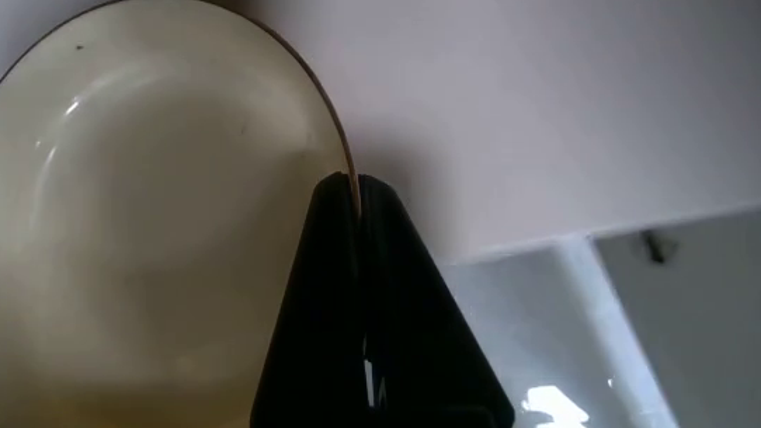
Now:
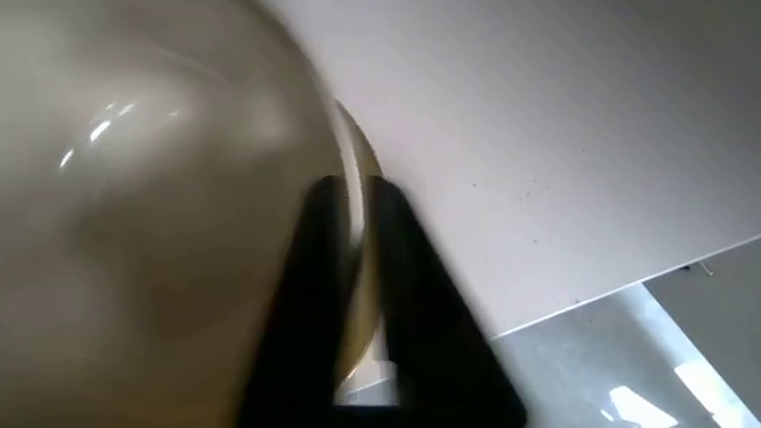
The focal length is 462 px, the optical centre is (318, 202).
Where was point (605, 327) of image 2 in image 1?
[553, 315]
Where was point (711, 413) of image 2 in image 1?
[630, 414]
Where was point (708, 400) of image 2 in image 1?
[627, 399]
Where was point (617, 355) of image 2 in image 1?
[556, 343]
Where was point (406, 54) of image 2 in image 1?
out of view
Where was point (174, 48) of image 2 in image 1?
out of view
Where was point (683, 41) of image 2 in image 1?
out of view
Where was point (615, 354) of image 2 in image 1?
[556, 341]
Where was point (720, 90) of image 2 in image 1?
out of view
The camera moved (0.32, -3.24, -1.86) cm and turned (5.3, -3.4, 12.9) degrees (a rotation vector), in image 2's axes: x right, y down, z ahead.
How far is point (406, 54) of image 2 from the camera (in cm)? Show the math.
In image 1: out of view, so can't triangulate
Depth ≈ 17.5 cm
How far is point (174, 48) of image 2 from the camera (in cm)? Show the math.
In image 1: out of view, so can't triangulate
Depth ≈ 16.8 cm
